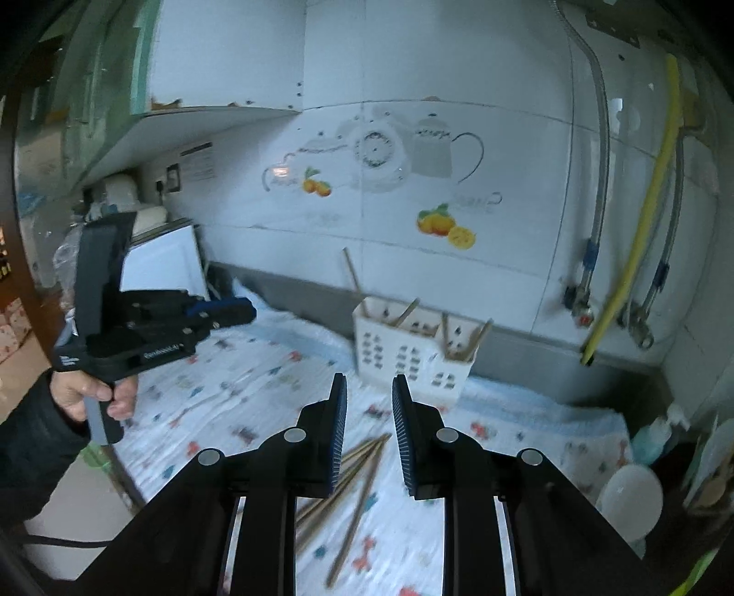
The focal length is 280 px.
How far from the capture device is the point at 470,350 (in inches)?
15.56

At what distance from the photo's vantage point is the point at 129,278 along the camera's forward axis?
0.453 metres

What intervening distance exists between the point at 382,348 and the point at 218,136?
2.000 feet

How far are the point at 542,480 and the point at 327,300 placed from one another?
1.779 feet

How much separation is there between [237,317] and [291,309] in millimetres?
420

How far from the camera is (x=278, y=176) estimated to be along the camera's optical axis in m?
0.503

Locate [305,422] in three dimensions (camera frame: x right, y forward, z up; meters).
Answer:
(-0.020, 0.089, -0.037)

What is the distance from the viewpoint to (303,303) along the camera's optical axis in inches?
24.09

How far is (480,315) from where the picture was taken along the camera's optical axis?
467 millimetres

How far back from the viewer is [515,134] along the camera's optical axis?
0.990 feet

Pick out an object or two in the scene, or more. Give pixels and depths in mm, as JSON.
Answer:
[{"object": "white appliance", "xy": [161, 262], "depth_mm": 523}]

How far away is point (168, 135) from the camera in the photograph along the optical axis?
35.8 cm

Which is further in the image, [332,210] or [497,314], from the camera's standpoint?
[332,210]

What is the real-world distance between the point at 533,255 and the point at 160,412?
698 mm

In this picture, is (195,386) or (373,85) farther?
(195,386)

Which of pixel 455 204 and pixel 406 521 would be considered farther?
pixel 455 204

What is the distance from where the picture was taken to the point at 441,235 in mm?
432

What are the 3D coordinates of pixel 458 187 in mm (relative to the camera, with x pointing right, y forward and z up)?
(140, 382, 188)
